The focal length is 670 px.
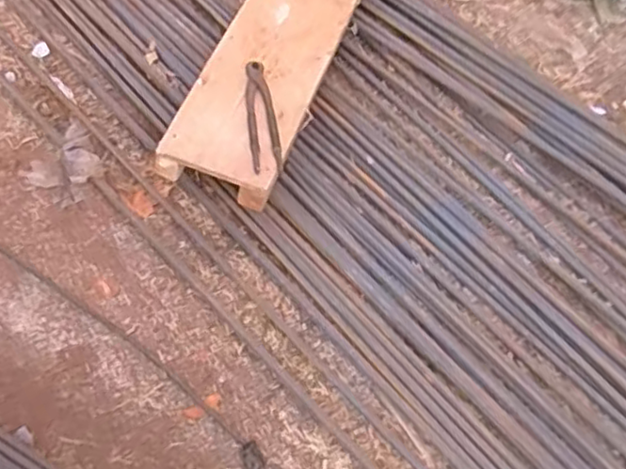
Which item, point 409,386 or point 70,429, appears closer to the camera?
point 70,429

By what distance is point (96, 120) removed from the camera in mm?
1199

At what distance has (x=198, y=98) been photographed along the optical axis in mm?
1054

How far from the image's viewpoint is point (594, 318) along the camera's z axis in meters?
1.077

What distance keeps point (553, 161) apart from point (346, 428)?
0.643m

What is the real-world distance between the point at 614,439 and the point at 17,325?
872 mm

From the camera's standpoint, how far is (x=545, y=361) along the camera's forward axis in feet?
3.360

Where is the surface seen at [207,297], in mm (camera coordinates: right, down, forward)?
(-164, 96, 1010)

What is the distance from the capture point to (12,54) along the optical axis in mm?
1244

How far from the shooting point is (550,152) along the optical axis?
1.259m

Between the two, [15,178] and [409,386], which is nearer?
[409,386]

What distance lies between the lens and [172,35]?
1306 millimetres

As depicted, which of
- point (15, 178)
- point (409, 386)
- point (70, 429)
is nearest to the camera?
point (70, 429)

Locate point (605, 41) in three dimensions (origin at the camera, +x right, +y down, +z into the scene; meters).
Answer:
(0.630, -0.419, 1.512)

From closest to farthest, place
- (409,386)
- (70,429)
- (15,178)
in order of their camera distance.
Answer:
1. (70,429)
2. (409,386)
3. (15,178)

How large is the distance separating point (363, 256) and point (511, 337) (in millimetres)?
255

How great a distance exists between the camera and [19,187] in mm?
1088

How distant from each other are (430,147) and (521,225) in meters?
0.215

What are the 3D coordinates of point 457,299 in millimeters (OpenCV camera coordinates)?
(222, 102, 1069)

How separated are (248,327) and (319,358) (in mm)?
115

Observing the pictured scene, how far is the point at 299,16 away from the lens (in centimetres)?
121.7

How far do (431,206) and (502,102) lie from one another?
0.986 feet

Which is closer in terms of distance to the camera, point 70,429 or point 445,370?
point 70,429
